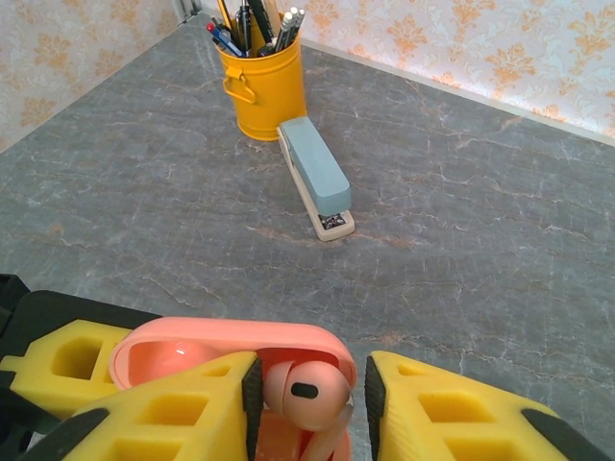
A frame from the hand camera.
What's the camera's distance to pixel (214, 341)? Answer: 9.2 cm
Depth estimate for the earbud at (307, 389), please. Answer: 9.0 cm
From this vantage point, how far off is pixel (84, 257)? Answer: 39.6 cm
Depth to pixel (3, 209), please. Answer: 43.9 cm
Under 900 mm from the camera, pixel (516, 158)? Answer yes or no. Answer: yes
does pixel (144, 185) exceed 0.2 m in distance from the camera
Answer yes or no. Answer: yes
